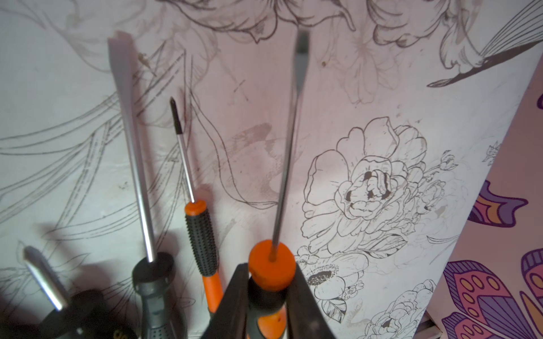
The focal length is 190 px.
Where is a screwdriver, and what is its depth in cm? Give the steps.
Position in the image: (196, 212)
Endpoints: (185, 207), (205, 202)
Span in the image = sqrt((205 - 185)^2 + (207 - 202)^2) = 21 px
Real span ≈ 1.0 cm
Depth = focal length * real span / span in the image = 190 * 1.0 / 21 = 9.0 cm
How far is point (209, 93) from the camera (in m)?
0.092
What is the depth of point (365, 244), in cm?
16.7
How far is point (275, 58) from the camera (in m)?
0.094
